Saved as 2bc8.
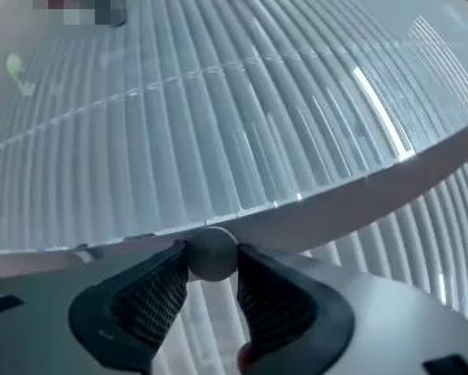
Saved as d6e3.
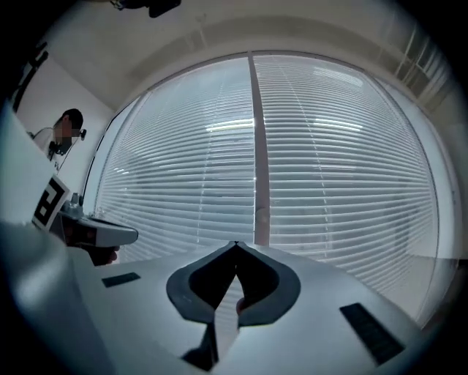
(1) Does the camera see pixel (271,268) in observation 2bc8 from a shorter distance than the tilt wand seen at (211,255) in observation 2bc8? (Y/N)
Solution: Y.
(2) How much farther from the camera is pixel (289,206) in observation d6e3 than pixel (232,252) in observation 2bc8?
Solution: 100 mm.
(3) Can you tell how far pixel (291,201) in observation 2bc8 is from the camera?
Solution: About 133 mm.
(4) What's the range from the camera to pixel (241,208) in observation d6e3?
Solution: About 247 mm.
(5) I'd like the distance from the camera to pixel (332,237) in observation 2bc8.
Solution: About 128 mm.
